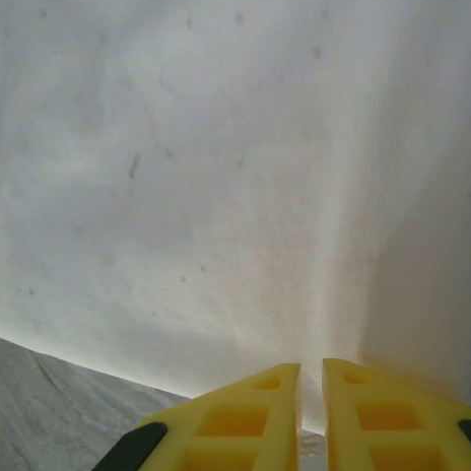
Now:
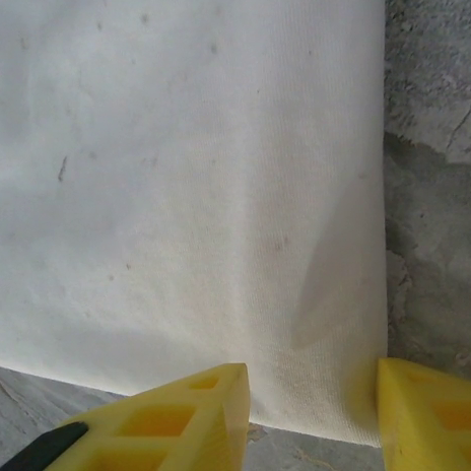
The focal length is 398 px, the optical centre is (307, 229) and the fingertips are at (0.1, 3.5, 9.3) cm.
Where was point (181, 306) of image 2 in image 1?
[256, 312]
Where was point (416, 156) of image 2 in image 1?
out of view
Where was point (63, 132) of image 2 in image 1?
[137, 131]
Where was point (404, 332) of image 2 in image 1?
out of view
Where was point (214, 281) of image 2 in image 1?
[296, 289]
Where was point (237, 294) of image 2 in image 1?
[320, 304]
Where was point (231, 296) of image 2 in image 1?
[314, 306]
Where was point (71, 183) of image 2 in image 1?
[144, 180]
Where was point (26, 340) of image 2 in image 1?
[88, 334]
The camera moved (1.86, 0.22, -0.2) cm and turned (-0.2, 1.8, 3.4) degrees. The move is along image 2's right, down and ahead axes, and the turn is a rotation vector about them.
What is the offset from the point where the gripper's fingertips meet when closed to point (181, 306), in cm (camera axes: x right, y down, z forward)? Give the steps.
Match in image 1: (256, 312)
Lens distortion: small
With the camera's turn undone = (256, 312) rotated by (0.2, -1.8, -3.4) degrees = (248, 314)
Shift in x = 248 - 181 = 67 px
Pixels from centre = 248 - 307 = -59 px
Depth = (focal length * move right - pixels from centre * move ahead) / shift = (398 * 1.86 - (-59) * (-0.2)) / 67 = (740.28 - 11.8) / 67 = 728.48 / 67 = 10.9 cm
Right of the camera = (x - centre x) * depth / focal length = (181 - 307) * 10.9 / 398 = -3.5 cm
Down from the camera = (y - centre y) * depth / focal length = (306 - 229) * 10.9 / 398 = 2.1 cm
Offset = (right, down, depth) - fingertips = (-3.5, 2.1, 10.9) - (0.1, 3.5, 9.3) = (-3.6, -1.4, 1.6) cm
Between the fingers? no
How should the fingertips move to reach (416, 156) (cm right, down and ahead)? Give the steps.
Match in image 1: out of view, so can't triangulate
Depth ~ 9.0 cm
Right of the camera = (x - centre x) * depth / focal length = (416 - 307) * 9.0 / 398 = 2.5 cm
Down from the camera = (y - centre y) * depth / focal length = (156 - 229) * 9.0 / 398 = -1.7 cm
Offset = (right, down, depth) - fingertips = (2.5, -1.7, 9.0) - (0.1, 3.5, 9.3) = (2.4, -5.2, -0.3) cm
Between the fingers? no
